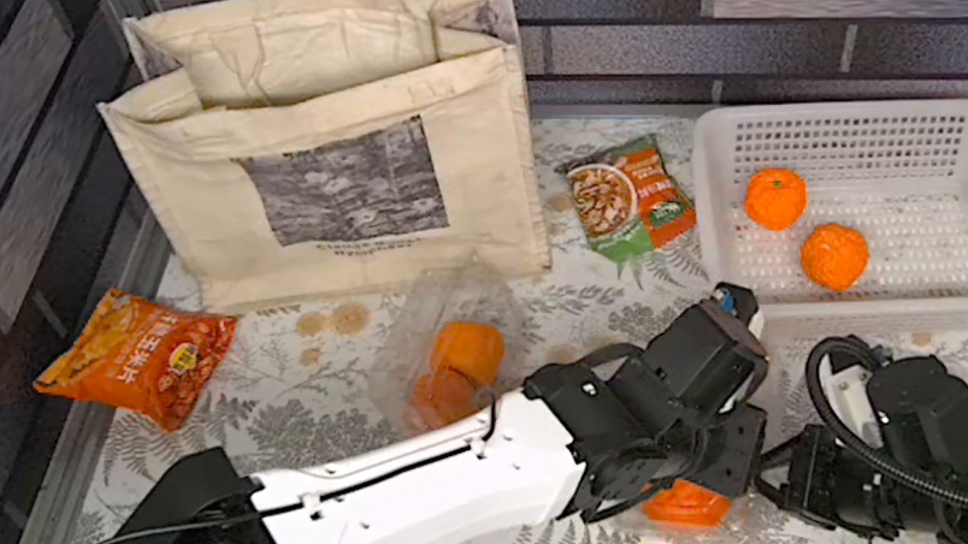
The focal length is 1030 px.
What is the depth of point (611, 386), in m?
0.663
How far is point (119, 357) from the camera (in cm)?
97.0
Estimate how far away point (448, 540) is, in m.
0.531
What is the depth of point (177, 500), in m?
0.463
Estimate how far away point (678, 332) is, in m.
0.654
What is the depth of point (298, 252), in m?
1.028
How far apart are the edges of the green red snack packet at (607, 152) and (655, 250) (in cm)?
12.6
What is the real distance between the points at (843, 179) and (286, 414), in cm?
62.8
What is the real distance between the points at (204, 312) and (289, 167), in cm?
24.0
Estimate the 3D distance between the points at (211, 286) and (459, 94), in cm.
38.1
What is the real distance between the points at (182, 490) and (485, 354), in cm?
48.8
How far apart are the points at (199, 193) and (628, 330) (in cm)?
42.9
